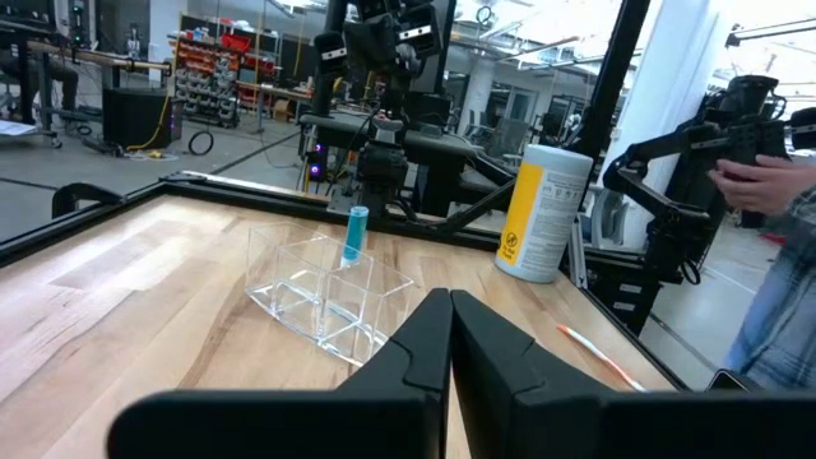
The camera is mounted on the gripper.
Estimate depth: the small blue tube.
44.1cm
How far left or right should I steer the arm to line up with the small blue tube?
left 6.8cm
